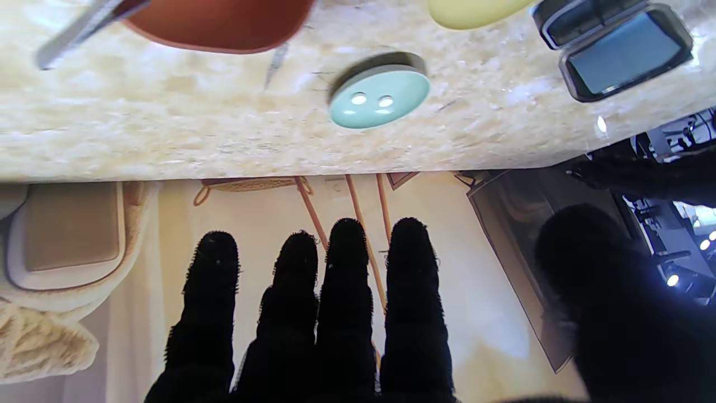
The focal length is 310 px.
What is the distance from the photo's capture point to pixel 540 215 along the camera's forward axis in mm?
829

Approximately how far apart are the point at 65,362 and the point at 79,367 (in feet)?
0.043

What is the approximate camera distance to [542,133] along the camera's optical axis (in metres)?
0.578

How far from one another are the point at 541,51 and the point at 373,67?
0.180 metres

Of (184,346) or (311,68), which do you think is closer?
(184,346)

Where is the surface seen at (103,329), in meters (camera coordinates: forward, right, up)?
(0.311, -0.247, -0.133)

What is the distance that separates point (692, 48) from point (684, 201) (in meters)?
0.116

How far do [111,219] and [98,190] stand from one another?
4.6 cm

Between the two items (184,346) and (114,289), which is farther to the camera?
(114,289)

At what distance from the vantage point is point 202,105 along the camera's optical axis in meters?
0.276

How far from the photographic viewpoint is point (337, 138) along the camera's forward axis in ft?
1.335

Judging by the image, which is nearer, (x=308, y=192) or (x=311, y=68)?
(x=311, y=68)

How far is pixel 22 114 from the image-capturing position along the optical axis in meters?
0.235

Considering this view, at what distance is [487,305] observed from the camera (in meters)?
0.592

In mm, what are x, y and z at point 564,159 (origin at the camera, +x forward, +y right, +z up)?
(867, 630, 117)

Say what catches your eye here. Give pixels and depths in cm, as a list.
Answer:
- tweezers (84, 24): 12.3 cm

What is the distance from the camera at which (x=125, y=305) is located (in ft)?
1.085

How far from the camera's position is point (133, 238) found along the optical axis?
14.54 inches
